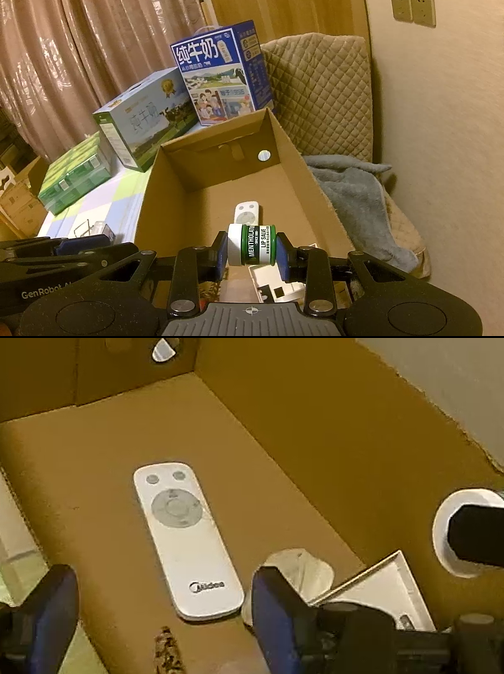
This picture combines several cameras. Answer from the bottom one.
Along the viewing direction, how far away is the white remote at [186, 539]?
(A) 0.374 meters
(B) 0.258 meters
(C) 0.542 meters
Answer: A
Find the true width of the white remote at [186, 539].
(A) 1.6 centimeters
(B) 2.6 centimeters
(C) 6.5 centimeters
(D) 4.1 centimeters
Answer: D
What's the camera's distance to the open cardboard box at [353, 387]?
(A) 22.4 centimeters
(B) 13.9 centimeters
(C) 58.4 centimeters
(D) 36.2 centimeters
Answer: D
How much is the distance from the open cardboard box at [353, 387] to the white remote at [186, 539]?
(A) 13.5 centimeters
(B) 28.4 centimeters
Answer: A
